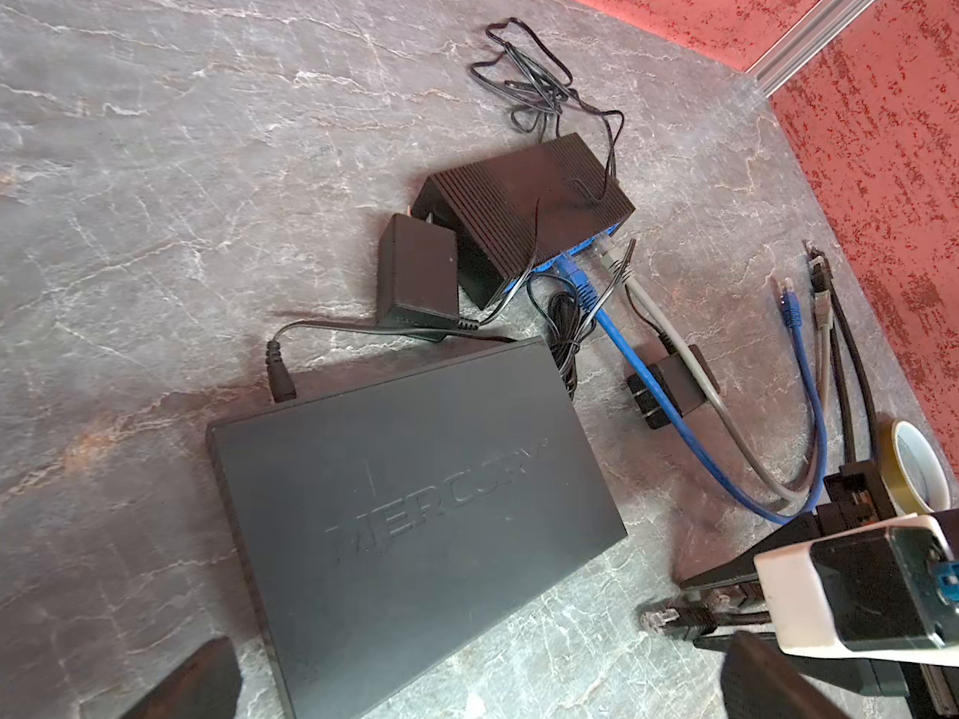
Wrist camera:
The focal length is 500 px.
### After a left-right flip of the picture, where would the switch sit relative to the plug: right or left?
Right

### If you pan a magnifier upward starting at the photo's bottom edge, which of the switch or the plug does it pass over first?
The plug

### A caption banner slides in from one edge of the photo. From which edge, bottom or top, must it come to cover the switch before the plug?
Top

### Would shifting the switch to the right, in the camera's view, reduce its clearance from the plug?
Yes

